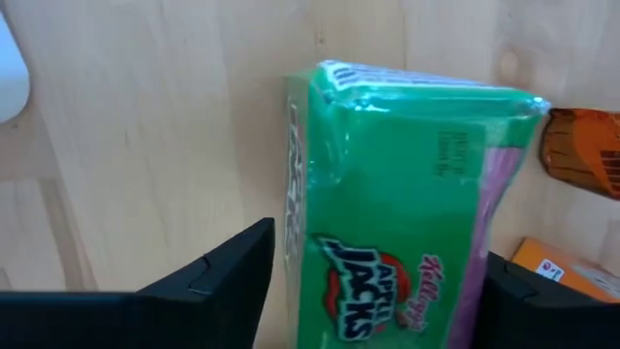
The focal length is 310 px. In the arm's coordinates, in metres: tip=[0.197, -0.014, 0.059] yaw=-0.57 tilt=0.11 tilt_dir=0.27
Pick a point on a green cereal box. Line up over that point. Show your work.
Green cereal box: at (410, 140)
Where the gripper would land: (341, 232)
Error right in the picture ≈ 0.002 m
Error up in the picture ≈ 0.039 m
Picture right, in the arm's axes = (cos(yaw), sin(yaw)) = (cos(-0.57), sin(-0.57)) = (0.842, -0.540)
Picture up, in the arm's axes = (-sin(yaw), cos(yaw)) = (0.540, 0.842)
Move = error right × picture right + error up × picture up = 0.002 × (0.842, -0.540) + 0.039 × (0.540, 0.842) = (0.023, 0.032) m
Goal = tip + move = (0.197, -0.014) + (0.023, 0.032) = (0.220, 0.018) m
Length of the move = √(0.023² + 0.032²) = 0.039 m
Lined up before the move (within 0.02 m)? 0.039 ≥ 0.02, so no
